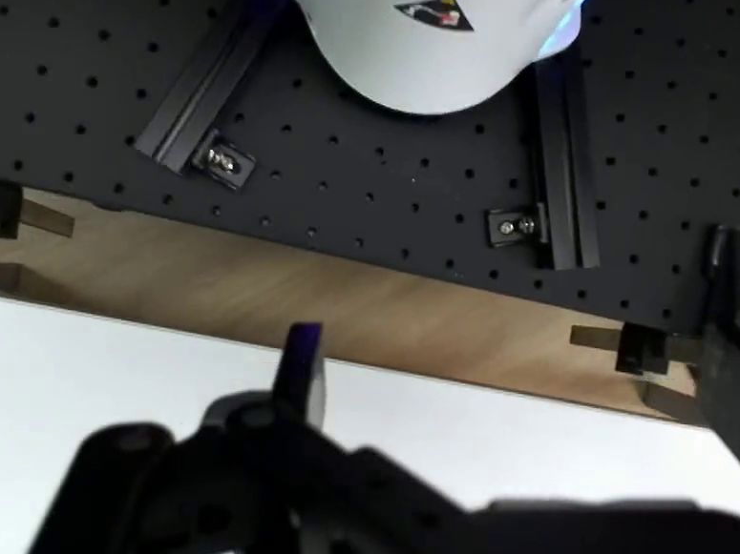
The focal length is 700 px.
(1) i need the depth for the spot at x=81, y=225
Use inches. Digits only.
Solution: 47.9
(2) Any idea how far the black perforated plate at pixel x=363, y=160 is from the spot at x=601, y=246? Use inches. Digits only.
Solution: 6.5
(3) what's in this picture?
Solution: A black board full of small holes with dark metal rails and part of a rounded white device on it, next to a strip of wood and a white surface, with a dark gripper blurred in the foreground.
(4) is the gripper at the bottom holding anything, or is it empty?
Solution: It looks empty, with nothing held in it.
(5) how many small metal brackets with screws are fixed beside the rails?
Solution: There are two.
